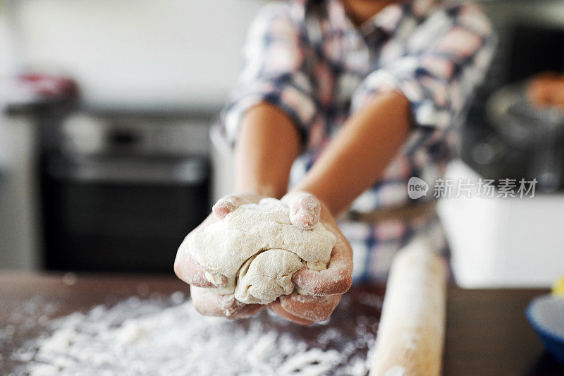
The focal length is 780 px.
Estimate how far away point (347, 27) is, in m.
1.390
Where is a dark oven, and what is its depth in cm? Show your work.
Position in the image: (123, 189)
Edge pixels: (44, 252), (209, 121)
Apparent span = sqrt((209 - 44)^2 + (252 - 121)^2) = 211 px
Real span: about 68.1 cm
Distance = focal length * real span / apparent span = 780 * 68.1 / 211 = 251.7 cm
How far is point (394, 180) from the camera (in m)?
1.387
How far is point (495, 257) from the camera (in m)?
1.983
